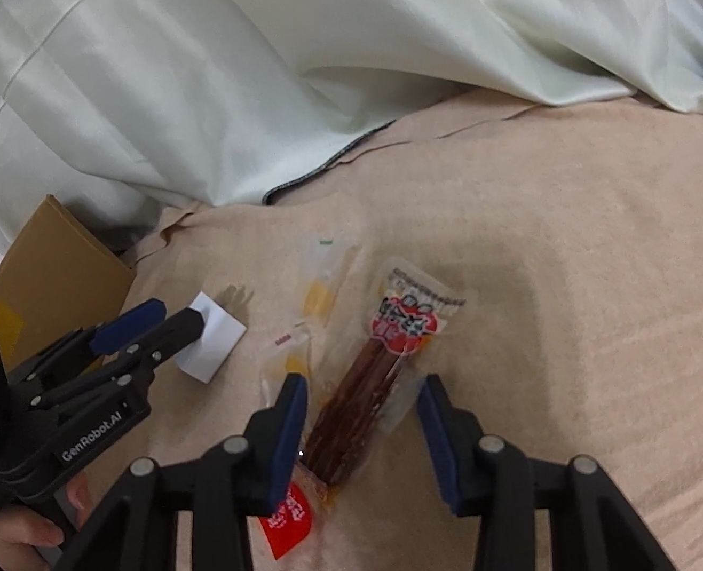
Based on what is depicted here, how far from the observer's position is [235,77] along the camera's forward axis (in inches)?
9.31

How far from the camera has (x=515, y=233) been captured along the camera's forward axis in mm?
144

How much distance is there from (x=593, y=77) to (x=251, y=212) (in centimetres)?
30.5

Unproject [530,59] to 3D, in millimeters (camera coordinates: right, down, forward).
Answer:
(132, -172, 175)

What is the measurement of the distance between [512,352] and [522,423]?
0.095 ft

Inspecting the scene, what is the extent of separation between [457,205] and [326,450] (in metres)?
0.140

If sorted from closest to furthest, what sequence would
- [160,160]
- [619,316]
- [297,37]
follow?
1. [619,316]
2. [297,37]
3. [160,160]

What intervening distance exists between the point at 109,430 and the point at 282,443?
0.078 metres

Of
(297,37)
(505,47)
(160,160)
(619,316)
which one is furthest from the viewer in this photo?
(160,160)

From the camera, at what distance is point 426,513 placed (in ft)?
0.306

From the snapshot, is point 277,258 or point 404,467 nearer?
point 404,467

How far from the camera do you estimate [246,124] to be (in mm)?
273

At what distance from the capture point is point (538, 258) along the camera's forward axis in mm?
131

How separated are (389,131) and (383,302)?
0.161 metres

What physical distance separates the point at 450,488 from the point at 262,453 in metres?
0.050

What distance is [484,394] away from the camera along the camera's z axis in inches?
4.35

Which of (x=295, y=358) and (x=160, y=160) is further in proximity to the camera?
(x=160, y=160)

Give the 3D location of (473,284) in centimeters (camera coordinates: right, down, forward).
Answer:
(5.4, -0.1, 13.9)

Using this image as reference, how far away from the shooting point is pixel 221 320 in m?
0.178

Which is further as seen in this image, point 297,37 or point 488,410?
point 297,37

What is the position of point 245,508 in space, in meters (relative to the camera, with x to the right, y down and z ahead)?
(-0.026, 0.053, 0.062)

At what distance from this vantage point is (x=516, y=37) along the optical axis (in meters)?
0.174

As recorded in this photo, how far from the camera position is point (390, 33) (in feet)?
0.500
